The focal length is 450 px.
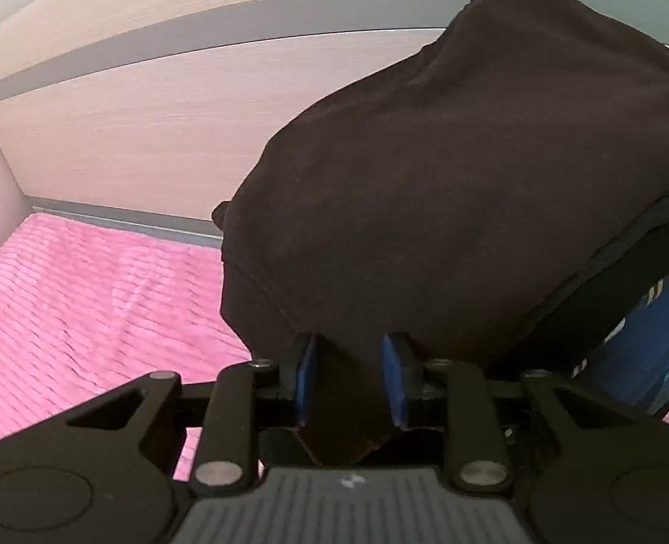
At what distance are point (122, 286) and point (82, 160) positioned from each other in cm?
26.8

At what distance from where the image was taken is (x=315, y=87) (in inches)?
18.07

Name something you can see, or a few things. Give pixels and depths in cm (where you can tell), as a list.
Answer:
- dark brown cloth garment (451, 188)
- pink ribbed blanket (58, 321): 66.7 cm

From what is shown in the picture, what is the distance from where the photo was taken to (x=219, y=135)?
0.563 meters

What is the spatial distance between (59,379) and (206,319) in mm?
268

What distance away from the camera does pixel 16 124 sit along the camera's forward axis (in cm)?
74.5

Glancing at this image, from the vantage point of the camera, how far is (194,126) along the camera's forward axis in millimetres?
572

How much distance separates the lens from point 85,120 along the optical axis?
655mm

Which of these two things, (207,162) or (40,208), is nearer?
(207,162)

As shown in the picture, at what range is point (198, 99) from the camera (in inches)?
21.04

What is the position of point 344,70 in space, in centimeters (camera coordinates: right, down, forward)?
(0.9, -20.4, 42.9)

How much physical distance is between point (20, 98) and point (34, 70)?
113 millimetres

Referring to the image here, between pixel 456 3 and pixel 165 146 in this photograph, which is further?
pixel 165 146

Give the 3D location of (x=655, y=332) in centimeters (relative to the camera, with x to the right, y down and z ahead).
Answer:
(18.4, 3.9, 21.1)

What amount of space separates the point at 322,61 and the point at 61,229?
0.726m

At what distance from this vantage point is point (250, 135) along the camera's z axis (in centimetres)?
54.4

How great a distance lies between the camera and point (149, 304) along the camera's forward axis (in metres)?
0.641

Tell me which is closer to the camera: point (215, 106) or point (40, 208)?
point (215, 106)
